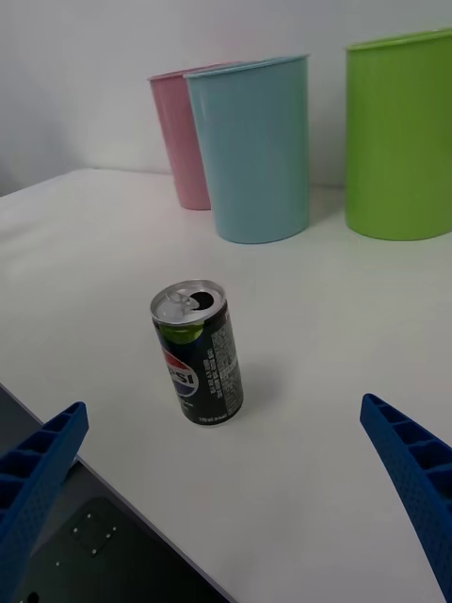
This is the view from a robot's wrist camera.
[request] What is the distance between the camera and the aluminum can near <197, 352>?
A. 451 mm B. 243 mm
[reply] B. 243 mm
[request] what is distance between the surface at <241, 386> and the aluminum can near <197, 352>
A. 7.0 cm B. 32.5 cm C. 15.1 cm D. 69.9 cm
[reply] A. 7.0 cm
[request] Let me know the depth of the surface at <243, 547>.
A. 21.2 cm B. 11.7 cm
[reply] A. 21.2 cm
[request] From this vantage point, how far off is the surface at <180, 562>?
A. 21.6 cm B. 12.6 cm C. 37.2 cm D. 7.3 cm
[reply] A. 21.6 cm
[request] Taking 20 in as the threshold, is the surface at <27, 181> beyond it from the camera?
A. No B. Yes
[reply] B. Yes
